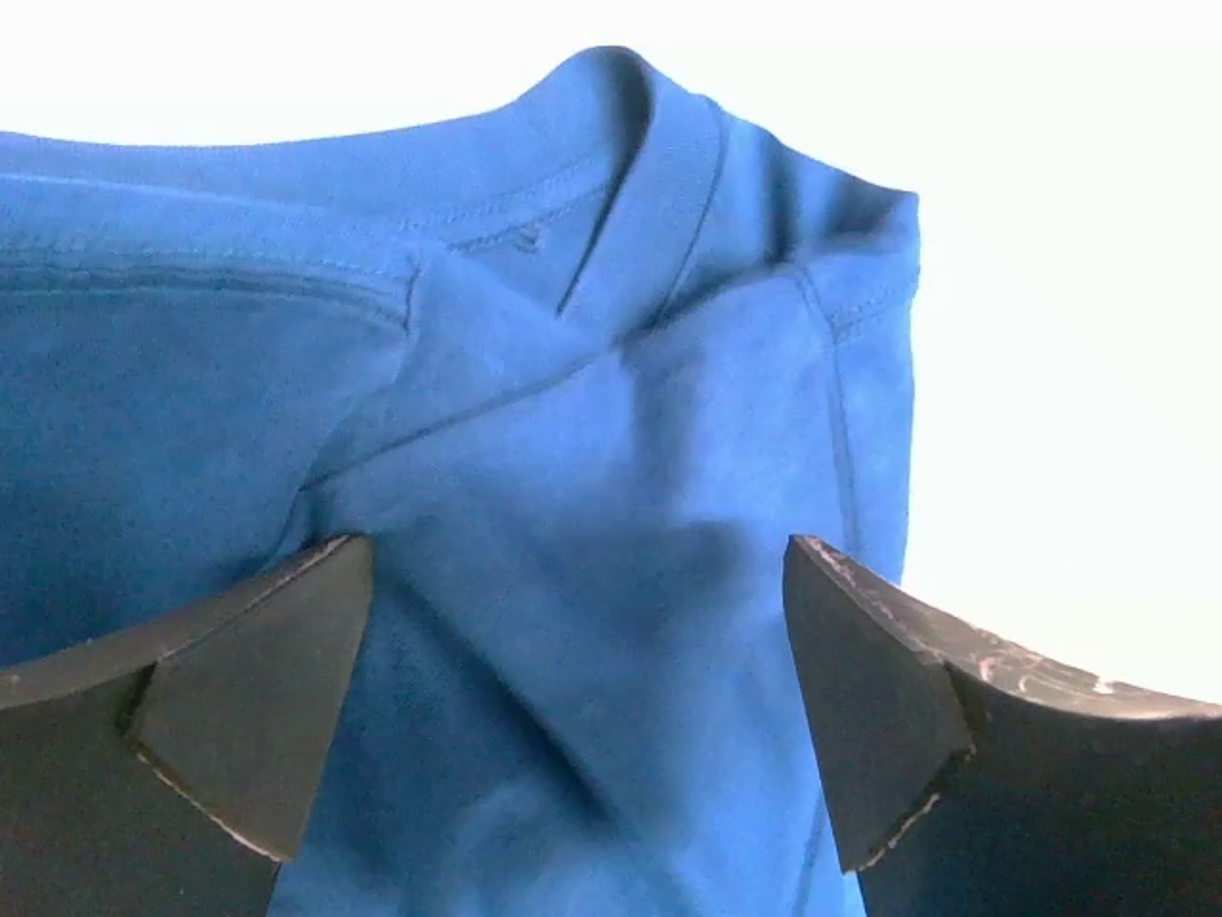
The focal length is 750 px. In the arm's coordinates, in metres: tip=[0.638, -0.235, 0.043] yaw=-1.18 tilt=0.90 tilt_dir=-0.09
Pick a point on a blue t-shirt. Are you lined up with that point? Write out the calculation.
Blue t-shirt: at (566, 342)
Going straight down, the gripper lands at: (551, 542)
Gap right in the image ≈ 0.007 m
Gap up in the image ≈ 0.041 m
Image right, in the arm's axes = (cos(yaw), sin(yaw)) = (cos(-1.18), sin(-1.18)) = (0.381, -0.925)
Image up, in the arm's axes = (-sin(yaw), cos(yaw)) = (0.925, 0.381)
Move = gap right · image right + gap up · image up = 0.007 · (0.381, -0.925) + 0.041 · (0.925, 0.381) = (0.041, 0.009) m
Target = tip + move = (0.638, -0.235) + (0.041, 0.009) = (0.679, -0.226) m
Length of the move = √(0.041² + 0.009²) = 0.042 m
Lined up (within 0.02 m)? 0.042 ≥ 0.02, so no
